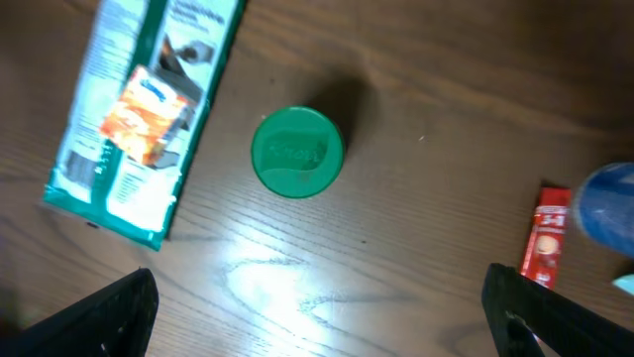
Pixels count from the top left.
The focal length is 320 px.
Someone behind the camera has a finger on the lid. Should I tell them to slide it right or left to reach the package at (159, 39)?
Left.
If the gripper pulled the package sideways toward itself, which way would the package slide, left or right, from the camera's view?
Right.
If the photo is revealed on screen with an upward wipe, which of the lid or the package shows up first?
The lid.
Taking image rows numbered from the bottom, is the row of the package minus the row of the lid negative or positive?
Positive.
